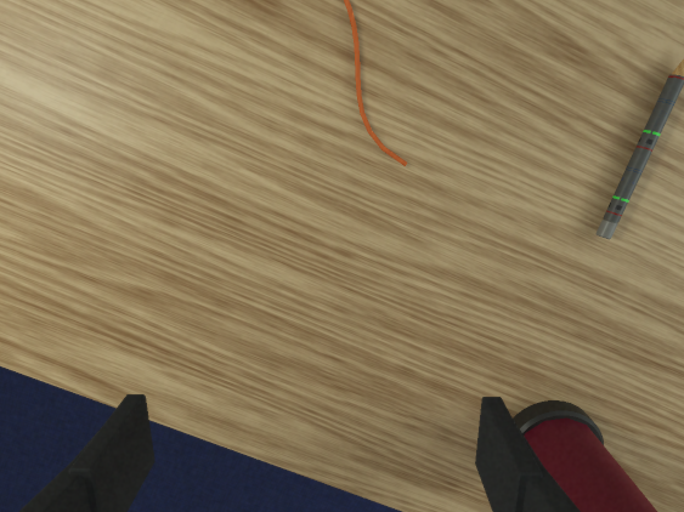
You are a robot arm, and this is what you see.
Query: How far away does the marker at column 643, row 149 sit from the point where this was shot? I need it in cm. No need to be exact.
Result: Approximately 38 cm.
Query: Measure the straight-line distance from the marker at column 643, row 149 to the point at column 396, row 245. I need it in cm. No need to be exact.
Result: Approximately 21 cm.
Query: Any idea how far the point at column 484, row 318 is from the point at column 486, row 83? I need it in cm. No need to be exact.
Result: Approximately 20 cm.
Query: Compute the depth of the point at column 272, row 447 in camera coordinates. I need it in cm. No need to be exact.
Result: Approximately 47 cm.
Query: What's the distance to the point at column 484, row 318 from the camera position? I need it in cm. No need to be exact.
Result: Approximately 43 cm.
